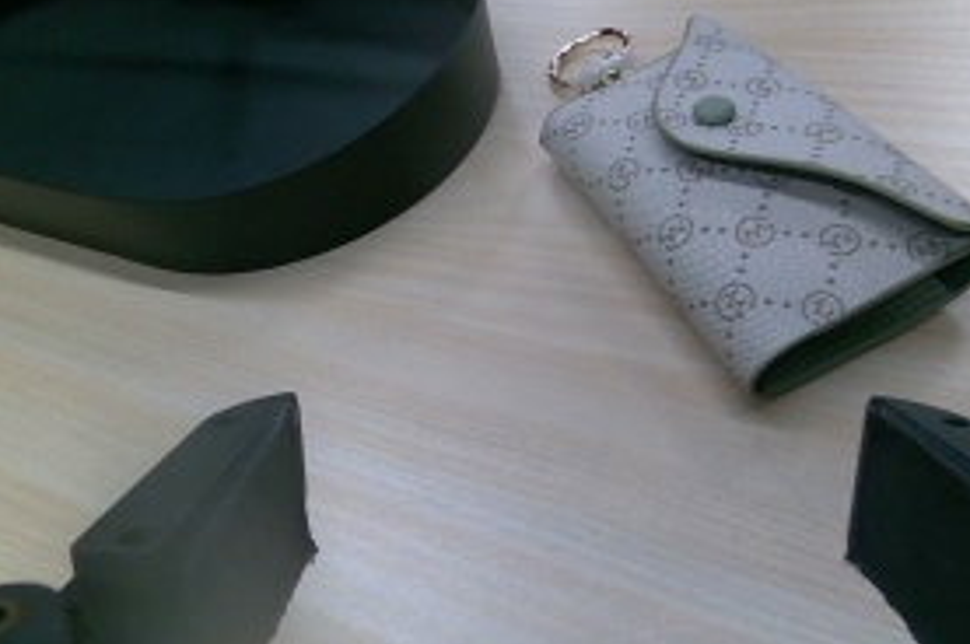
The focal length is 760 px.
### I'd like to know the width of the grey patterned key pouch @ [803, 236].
about 5.9 cm

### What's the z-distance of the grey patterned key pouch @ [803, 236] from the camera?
about 16.7 cm

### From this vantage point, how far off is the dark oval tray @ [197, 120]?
about 27.3 cm

